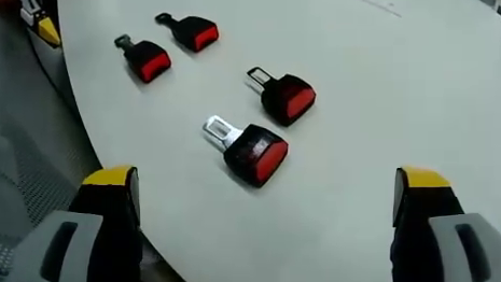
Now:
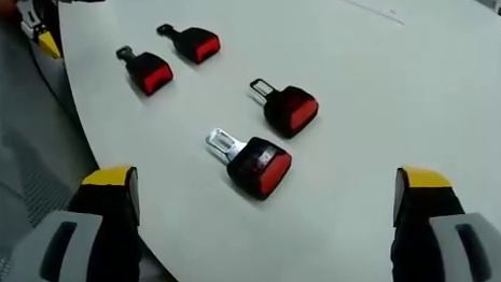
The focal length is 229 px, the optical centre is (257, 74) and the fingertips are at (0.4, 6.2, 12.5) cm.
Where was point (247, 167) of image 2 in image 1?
[243, 154]
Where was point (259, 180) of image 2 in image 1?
[255, 167]
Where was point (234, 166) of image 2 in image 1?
[231, 153]
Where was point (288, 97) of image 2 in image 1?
[285, 85]
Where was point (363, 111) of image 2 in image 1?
[360, 102]
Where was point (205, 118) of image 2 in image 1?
[202, 106]
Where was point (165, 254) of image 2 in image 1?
[162, 245]
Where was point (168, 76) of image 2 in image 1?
[166, 64]
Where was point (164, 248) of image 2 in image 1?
[162, 241]
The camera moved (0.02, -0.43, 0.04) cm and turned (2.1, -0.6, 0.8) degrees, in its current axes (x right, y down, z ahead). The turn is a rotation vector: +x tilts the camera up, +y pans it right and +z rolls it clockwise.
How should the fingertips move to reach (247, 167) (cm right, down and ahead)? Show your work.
Same point in image 1: (243, 154)
Lens distortion: small
With the camera's turn undone = (243, 154) rotated by (-2.1, 0.6, -0.8) degrees = (246, 164)
Shift in y = 164 - 167 = -3 px, too small to triangulate
Depth by eye ≈ 20.1 cm
Right of the camera ≈ -1.0 cm
Down from the camera ≈ 8.6 cm
From the fingertips = (right, down, depth) - fingertips = (-1.0, 8.6, 20.1) - (0.4, 6.2, 12.5) = (-1.4, 2.4, 7.6) cm
Between the fingers? no
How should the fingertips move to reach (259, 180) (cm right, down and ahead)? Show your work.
Same point in image 1: (255, 167)
Lens distortion: small
With the camera's turn undone = (255, 167) rotated by (-2.1, 0.6, -0.8) degrees = (259, 177)
Shift in y = 177 - 180 = -3 px, too small to triangulate
Depth by eye ≈ 19.2 cm
Right of the camera ≈ 0.1 cm
Down from the camera ≈ 9.6 cm
From the fingertips = (right, down, depth) - fingertips = (0.1, 9.6, 19.2) - (0.4, 6.2, 12.5) = (-0.3, 3.4, 6.7) cm
Between the fingers? no
